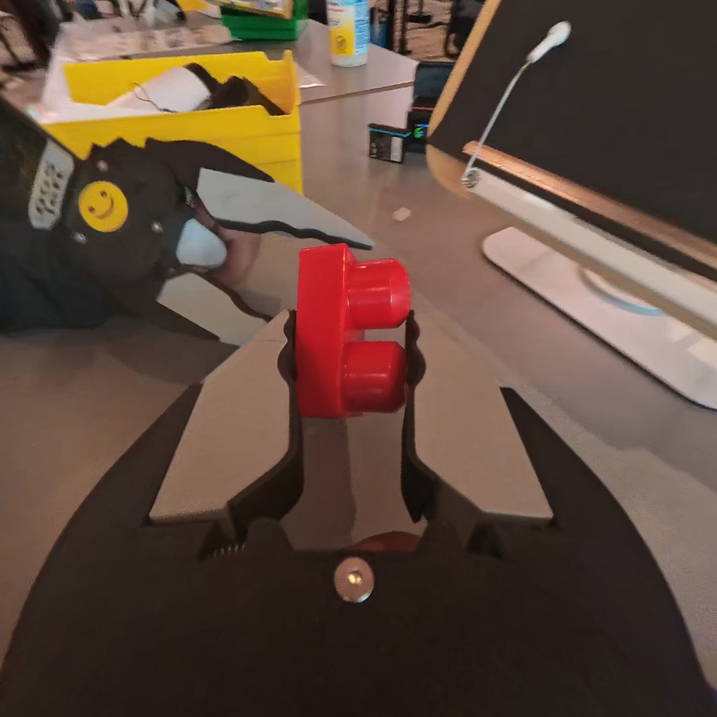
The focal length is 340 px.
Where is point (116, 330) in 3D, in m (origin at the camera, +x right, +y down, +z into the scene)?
(-0.196, -0.024, 0.272)

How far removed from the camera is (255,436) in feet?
0.255

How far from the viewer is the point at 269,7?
0.748m

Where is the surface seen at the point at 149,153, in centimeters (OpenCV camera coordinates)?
(-11.1, -11.0, 17.5)

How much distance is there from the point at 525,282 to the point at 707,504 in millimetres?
186

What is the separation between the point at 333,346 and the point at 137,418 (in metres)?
0.182

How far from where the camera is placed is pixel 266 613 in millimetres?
47

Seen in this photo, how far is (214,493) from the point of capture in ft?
0.216

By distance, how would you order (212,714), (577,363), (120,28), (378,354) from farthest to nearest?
(120,28) → (577,363) → (378,354) → (212,714)

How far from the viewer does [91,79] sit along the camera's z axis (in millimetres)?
401

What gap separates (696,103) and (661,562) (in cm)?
22.8

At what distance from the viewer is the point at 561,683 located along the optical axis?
0.140 ft

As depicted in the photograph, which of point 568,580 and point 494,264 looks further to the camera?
point 494,264

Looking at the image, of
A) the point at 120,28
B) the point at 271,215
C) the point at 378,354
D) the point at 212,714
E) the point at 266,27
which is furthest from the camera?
the point at 120,28

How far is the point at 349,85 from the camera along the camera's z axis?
64.8 centimetres

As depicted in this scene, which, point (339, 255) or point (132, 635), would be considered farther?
point (339, 255)

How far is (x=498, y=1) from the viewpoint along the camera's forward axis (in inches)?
8.75

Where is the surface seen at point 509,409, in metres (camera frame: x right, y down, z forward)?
(0.038, 0.012, 0.087)

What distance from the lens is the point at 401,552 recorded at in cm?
5.5

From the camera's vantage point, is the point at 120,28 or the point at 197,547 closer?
the point at 197,547

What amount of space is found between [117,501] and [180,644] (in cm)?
3.1

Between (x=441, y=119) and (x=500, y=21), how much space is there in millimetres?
64

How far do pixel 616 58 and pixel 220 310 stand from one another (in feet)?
0.855
